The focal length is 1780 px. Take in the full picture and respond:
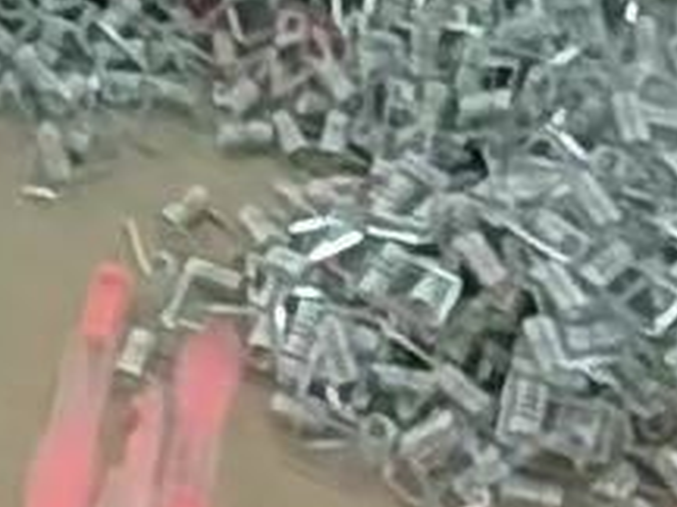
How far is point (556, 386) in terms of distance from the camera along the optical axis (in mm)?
398

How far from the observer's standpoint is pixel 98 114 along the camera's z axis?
1.539ft

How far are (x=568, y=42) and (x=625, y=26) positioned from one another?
0.019 meters

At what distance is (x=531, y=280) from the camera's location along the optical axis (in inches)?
15.91

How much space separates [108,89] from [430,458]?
0.140 meters

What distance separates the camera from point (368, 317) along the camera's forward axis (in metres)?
0.413

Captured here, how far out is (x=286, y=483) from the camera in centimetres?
40.4

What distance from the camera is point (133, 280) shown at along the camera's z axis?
0.433m

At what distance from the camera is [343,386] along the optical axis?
0.410m

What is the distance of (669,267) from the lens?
407 millimetres

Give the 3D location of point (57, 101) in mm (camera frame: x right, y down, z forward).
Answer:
(-75, -40, 470)

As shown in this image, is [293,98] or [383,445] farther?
[293,98]

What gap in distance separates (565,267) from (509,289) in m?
0.014

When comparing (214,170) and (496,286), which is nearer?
(496,286)

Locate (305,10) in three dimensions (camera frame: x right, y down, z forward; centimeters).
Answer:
(-0.9, -6.5, 47.8)

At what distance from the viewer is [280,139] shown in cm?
46.7

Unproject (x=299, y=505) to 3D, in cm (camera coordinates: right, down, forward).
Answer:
(-0.9, 5.6, 40.2)

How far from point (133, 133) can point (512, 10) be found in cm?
10.4

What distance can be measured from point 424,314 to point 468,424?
0.027 m

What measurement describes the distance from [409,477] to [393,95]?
106 millimetres
